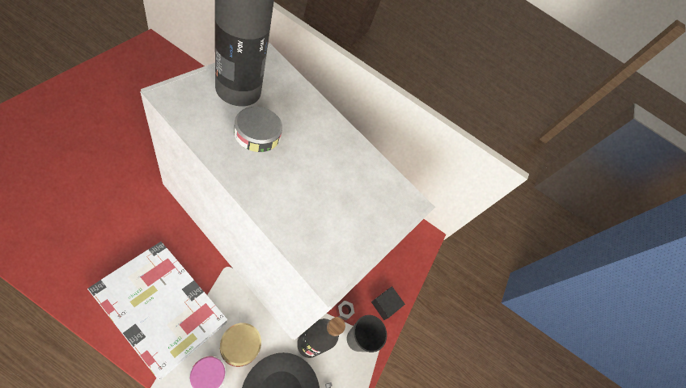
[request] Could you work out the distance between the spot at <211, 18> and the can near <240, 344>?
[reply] 85.2 cm.
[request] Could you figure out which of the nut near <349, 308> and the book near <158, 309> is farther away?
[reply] The nut.
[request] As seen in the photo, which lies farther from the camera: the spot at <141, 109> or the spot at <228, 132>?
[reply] The spot at <141, 109>.
